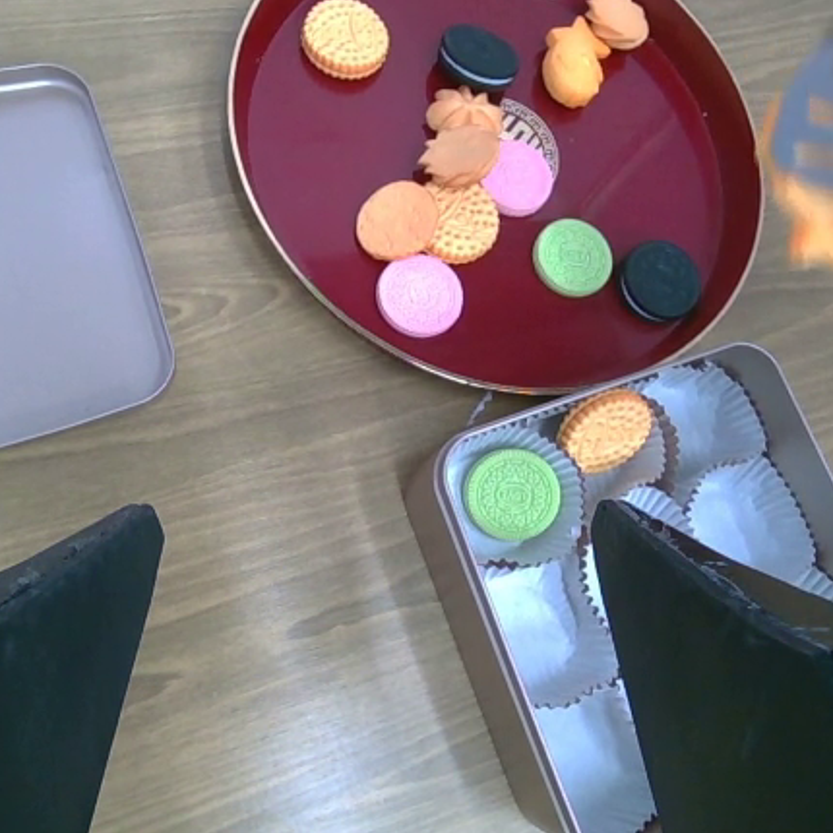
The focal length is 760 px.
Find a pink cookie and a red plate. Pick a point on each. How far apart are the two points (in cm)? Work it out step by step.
Pink cookie: at (417, 289), depth ≈ 38.1 cm
Red plate: at (657, 159), depth ≈ 44.3 cm
Offset in the image plane ≈ 16.9 cm
Depth offset = 44.3 − 38.1 = 6.2 cm
Straight-line distance = √(offset in the image plane² + depth offset²) = √(16.9² + 6.2²) = 18.0 cm
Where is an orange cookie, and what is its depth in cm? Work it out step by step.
Pixel: (400, 217)
Edges: (358, 240), (435, 202)
Apparent size = √((435 − 358)² + (240 − 202)²) = 86 px
Actual size ≈ 4.3 cm
Depth = focal length × actual size / apparent size = 760 × 4.3 / 86 = 38.0 cm
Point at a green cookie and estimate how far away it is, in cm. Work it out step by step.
Pixel: (512, 493)
Edges: (465, 495), (560, 495)
Apparent size = 560 − 465 = 95 px
Actual size ≈ 4.5 cm
Depth = focal length × actual size / apparent size = 760 × 4.5 / 95 = 36.0 cm
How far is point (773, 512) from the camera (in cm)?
37.7
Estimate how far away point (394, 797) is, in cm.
33.0
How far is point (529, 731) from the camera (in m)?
0.30
